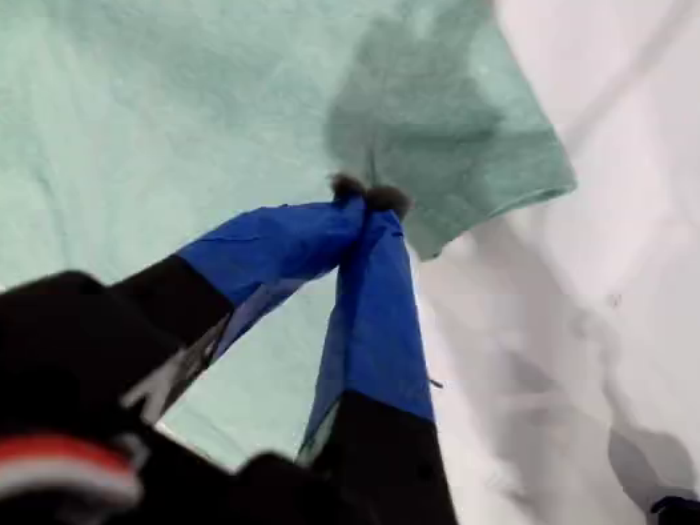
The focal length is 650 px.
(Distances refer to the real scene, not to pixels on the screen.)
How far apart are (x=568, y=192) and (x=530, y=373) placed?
90mm

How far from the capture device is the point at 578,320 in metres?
0.275

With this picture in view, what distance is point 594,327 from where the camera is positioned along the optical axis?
273 mm

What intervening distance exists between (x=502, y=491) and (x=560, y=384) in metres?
0.071

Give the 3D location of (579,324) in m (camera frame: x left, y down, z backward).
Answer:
(-0.097, 0.026, -0.276)

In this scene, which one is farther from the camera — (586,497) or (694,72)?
(586,497)

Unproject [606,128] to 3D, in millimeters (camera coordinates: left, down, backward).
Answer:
(-93, -49, -237)

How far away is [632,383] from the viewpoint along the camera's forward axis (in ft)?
0.902

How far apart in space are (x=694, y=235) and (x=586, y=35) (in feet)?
0.275

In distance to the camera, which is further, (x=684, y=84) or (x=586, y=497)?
(x=586, y=497)

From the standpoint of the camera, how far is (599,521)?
1.009 feet

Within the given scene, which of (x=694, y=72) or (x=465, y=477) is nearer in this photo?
(x=694, y=72)

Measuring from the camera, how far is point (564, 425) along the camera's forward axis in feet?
0.976

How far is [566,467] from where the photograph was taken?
305 mm

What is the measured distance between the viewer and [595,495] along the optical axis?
0.996ft

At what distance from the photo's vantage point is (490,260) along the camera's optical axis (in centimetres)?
28.2

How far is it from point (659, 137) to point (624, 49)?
1.34 inches

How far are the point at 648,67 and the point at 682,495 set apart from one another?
0.598 ft

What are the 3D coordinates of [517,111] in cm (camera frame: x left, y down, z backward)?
(-6.2, -5.6, -24.2)

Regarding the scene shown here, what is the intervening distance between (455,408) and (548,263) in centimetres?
9.2

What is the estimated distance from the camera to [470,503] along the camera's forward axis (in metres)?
0.337
